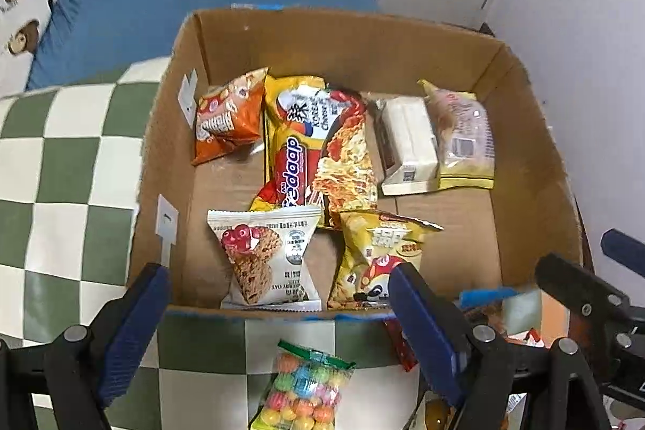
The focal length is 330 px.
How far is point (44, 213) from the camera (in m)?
0.27
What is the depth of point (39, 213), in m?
0.27
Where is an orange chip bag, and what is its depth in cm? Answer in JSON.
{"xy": [226, 124], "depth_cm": 26.7}
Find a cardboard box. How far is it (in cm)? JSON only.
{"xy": [536, 154], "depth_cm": 23.7}
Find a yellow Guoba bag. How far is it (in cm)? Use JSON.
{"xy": [377, 257], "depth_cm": 24.7}
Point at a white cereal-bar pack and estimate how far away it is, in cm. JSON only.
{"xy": [264, 257], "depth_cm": 23.0}
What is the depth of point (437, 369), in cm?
6.9
